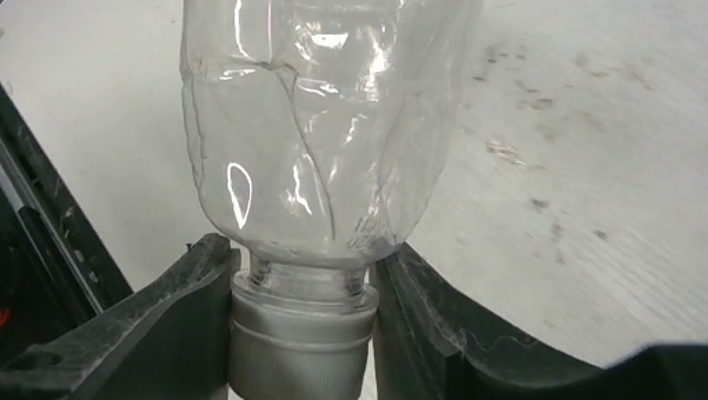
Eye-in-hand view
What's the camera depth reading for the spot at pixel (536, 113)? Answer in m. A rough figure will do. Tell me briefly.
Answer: 0.33 m from the camera.
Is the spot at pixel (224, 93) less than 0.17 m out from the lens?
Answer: Yes
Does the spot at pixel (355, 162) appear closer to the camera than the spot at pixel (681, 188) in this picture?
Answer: Yes
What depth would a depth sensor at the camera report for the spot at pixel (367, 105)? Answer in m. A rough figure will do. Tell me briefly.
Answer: I'd estimate 0.11 m.
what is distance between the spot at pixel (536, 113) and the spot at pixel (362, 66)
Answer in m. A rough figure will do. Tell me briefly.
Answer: Just about 0.24 m.
